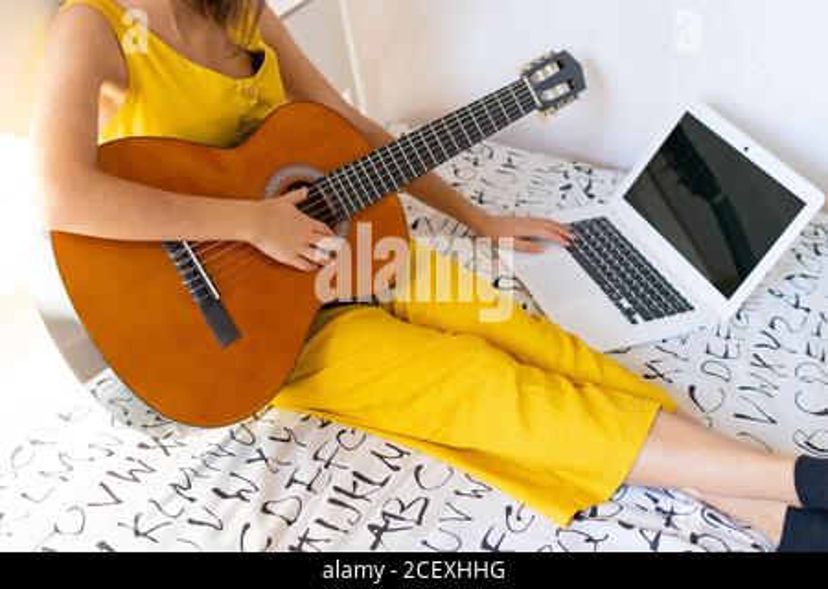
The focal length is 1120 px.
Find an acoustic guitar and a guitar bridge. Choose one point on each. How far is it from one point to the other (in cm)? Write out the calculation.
Acoustic guitar: at (238, 291), depth ≈ 161.6 cm
Guitar bridge: at (203, 293), depth ≈ 158.6 cm
Offset in the image plane ≈ 4.5 cm
Depth offset = 161.6 - 158.6 = 3.0 cm
Straight-line distance = sqrt(offset in the image plane^2 + depth offset^2) = sqrt(4.5^2 + 3.0^2) = 5.4 cm
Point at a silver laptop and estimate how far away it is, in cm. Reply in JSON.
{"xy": [672, 238], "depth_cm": 188.2}
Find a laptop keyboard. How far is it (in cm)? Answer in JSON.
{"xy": [624, 273], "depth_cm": 186.8}
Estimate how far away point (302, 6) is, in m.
2.157
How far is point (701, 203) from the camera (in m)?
1.847
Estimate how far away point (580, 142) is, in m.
2.155
